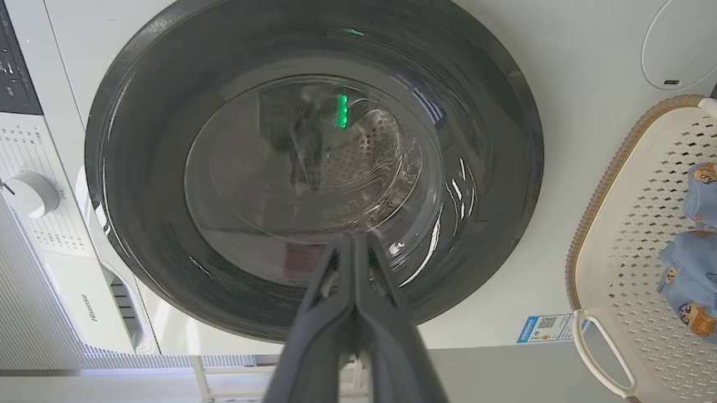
Prompt: Does the point at (464,29) or the point at (575,117) sit farther from the camera? Answer in a sentence.
Response: The farther one is the point at (575,117).

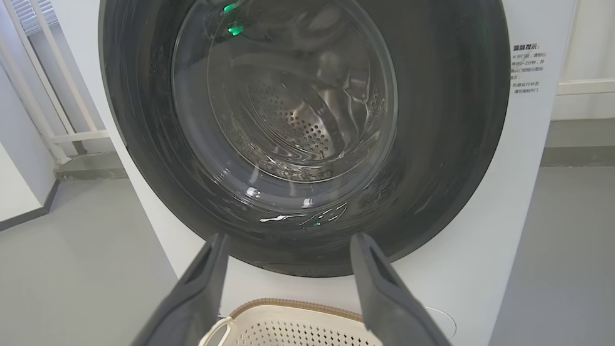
Prompt: Does the point at (106,258) or the point at (499,238) sit farther from the camera? Answer in a sentence.
Response: The farther one is the point at (106,258).

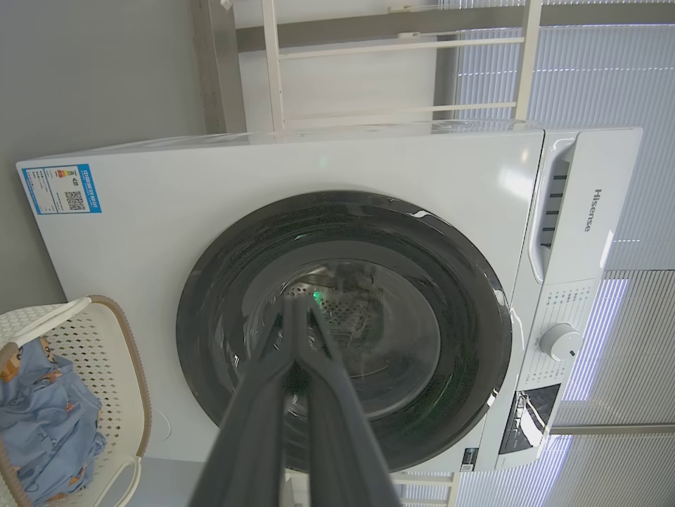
Prompt: Does the point at (502,67) or the point at (272,214) sit farther from the camera? Answer in a sentence.
Response: The farther one is the point at (502,67).

